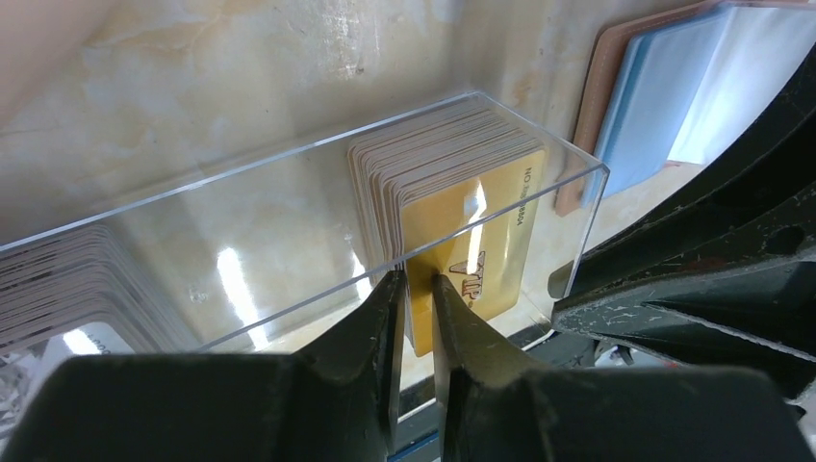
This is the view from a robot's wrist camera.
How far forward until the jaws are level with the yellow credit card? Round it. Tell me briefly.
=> 0.01 metres more.
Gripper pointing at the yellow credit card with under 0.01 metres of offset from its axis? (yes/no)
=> no
